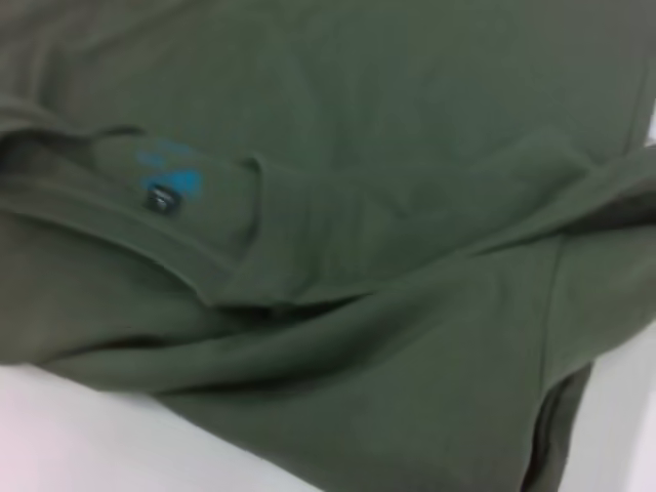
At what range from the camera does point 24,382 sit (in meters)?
0.267

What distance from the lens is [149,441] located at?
0.244m

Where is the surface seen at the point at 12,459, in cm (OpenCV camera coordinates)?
(-12.6, 8.3, 24.6)

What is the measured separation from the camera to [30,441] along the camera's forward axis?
25.0 cm

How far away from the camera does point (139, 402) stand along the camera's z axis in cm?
25.6

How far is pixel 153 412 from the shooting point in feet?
0.829

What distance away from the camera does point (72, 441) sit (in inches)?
9.76

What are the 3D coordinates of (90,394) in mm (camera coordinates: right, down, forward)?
(-101, 61, 261)

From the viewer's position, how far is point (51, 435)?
25.1cm

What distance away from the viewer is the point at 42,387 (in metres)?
0.265

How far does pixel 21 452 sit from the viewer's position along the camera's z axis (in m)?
0.247

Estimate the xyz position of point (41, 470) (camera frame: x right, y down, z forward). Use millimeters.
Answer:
(-113, 86, 241)
